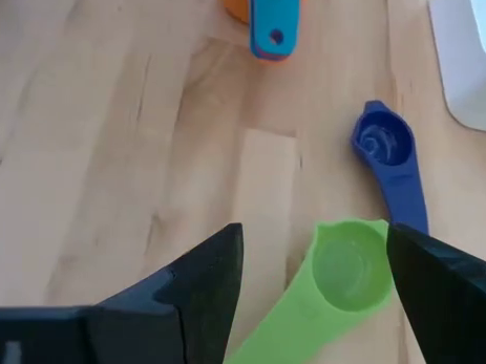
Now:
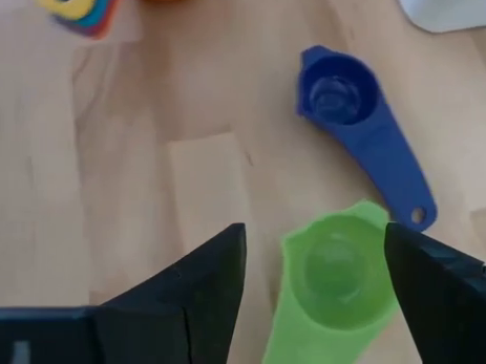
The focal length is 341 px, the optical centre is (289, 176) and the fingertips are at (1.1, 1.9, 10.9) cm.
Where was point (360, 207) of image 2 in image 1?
[379, 223]
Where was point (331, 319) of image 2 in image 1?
[332, 302]
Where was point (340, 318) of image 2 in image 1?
[339, 304]
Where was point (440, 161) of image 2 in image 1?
[441, 219]
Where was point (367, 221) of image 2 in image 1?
[380, 236]
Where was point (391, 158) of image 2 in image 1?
[407, 200]
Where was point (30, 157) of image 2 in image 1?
[142, 106]
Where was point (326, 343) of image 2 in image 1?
[326, 317]
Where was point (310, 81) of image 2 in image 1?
[365, 123]
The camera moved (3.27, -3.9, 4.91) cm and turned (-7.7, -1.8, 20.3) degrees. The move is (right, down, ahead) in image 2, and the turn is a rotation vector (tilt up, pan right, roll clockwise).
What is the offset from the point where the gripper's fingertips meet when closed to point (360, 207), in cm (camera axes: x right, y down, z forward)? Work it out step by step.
In image 1: (379, 223)
Lens distortion: small
With the camera's turn undone = (379, 223) rotated by (7.7, 1.8, -20.3) degrees = (393, 142)
Parallax in y = 142 - 207 = -65 px
Pixels from centre = 142 - 176 = -34 px
Depth = (focal length · move down - pixels from centre · move ahead) / parallax = (341 · (-3.9) - (-34) · 4.91) / (-65) = (-1329.9 - (-166.94)) / (-65) = -1162.96 / (-65) = 17.9 cm
Right of the camera = (x - centre x) · depth / focal length = (360 - 289) · 17.9 / 341 = 3.7 cm
Down from the camera = (y - centre y) · depth / focal length = (207 - 176) · 17.9 / 341 = 1.6 cm
From the fingertips = (right, down, depth) - fingertips = (3.7, 1.6, 17.9) - (1.1, 1.9, 10.9) = (2.6, -0.3, 7.0) cm
If I closed now, would that point be between the fingertips? no
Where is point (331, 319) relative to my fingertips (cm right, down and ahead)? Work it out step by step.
In image 1: (332, 302)
Lens distortion: small
With the camera's turn undone = (332, 302) rotated by (7.7, 1.8, -20.3) degrees = (373, 230)
Parallax in y = 230 - 319 = -89 px
Pixels from centre = 230 - 176 = 54 px
Depth = (focal length · move down - pixels from centre · move ahead) / parallax = (341 · (-3.9) - 54 · 4.91) / (-89) = (-1329.9 - 265.14) / (-89) = -1595.04 / (-89) = 17.9 cm
Right of the camera = (x - centre x) · depth / focal length = (331 - 289) · 17.9 / 341 = 2.2 cm
Down from the camera = (y - centre y) · depth / focal length = (319 - 176) · 17.9 / 341 = 7.5 cm
From the fingertips = (right, down, depth) - fingertips = (2.2, 7.5, 17.9) - (1.1, 1.9, 10.9) = (1.1, 5.6, 7.0) cm
If I closed now, would that point be between the fingertips? no
